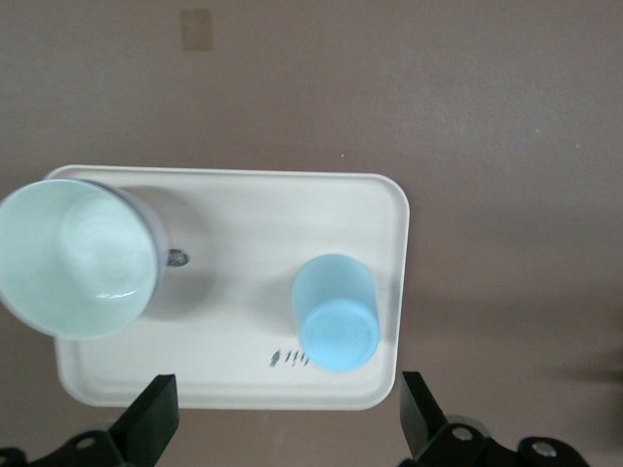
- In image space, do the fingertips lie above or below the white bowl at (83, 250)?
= Below.
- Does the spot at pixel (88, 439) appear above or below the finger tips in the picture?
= Below.
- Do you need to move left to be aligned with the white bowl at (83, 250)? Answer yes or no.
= Yes.
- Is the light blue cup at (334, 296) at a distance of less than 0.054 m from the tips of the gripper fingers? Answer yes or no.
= No.
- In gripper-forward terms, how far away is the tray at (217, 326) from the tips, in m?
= 0.176
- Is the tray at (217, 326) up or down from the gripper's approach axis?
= down
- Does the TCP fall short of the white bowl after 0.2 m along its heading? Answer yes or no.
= No.
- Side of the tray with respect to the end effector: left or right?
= left
